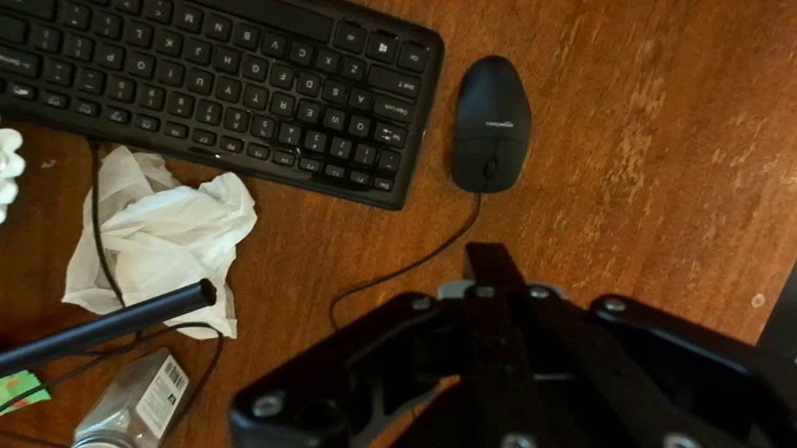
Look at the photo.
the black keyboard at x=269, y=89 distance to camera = 12.8 inches
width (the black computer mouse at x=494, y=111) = 2.3 inches
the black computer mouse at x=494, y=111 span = 4.1 inches
